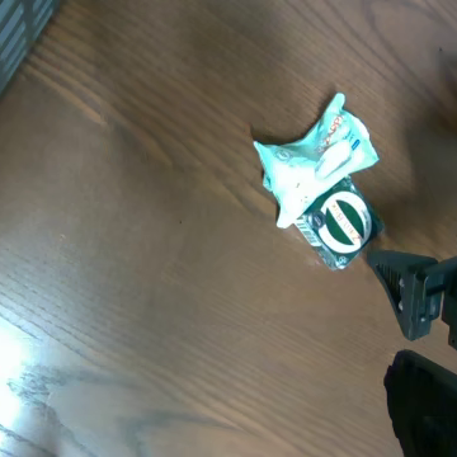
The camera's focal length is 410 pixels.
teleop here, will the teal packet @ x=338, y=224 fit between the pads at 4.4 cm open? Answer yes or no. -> No
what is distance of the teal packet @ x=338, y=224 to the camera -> The camera is 14.8 in from the teal packet @ x=338, y=224.
